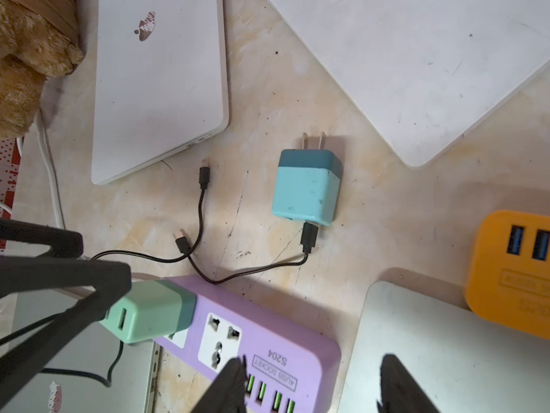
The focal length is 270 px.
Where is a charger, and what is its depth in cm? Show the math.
Location: (310, 171)
Opposite edges: (277, 171), (340, 181)
Apparent size = √((340 - 277)² + (181 - 171)²) = 64 px
Actual size ≈ 4.5 cm
Distance = focal length · actual size / apparent size = 270 · 4.5 / 64 = 19.0 cm
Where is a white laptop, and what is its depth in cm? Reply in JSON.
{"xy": [162, 83], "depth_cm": 28.7}
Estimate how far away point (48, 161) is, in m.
0.415
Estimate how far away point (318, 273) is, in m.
0.200
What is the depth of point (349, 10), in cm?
19.7
